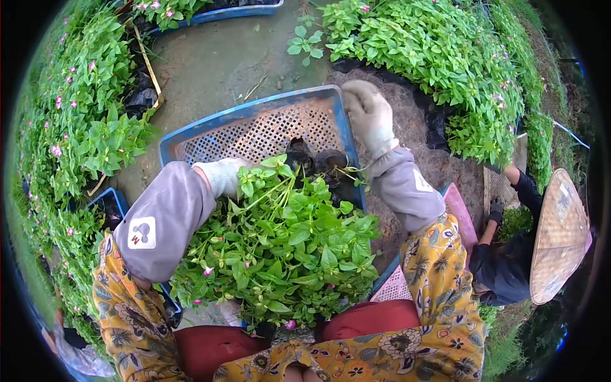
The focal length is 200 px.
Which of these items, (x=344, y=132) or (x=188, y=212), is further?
(x=344, y=132)

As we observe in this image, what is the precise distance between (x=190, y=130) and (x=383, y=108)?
0.384m

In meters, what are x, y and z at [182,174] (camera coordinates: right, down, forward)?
(-0.157, -0.015, 0.220)

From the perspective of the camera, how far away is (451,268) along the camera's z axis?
20.1 centimetres

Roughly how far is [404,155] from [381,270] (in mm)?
400

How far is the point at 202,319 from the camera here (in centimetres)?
48.8

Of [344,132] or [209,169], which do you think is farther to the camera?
[344,132]

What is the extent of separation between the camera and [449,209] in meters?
0.530

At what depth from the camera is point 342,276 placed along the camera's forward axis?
0.931ft

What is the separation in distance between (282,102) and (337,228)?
0.269 m

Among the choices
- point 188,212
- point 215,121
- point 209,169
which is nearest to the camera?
point 188,212

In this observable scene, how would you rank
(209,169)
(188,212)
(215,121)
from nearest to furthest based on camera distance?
(188,212) → (209,169) → (215,121)

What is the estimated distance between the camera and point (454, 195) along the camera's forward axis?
48.0cm

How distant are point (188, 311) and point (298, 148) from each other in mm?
643

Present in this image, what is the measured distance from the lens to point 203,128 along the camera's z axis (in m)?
0.371

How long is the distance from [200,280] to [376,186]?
1.087 feet

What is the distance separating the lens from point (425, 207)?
0.882 ft

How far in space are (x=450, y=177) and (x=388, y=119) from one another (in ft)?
1.410

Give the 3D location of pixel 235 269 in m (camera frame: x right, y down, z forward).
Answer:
(-0.096, 0.118, 0.248)

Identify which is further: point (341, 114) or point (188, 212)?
point (341, 114)

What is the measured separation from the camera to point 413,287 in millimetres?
205

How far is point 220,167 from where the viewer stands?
0.271 metres

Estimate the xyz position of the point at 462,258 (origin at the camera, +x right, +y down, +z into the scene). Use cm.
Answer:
(24.6, 11.1, 21.3)
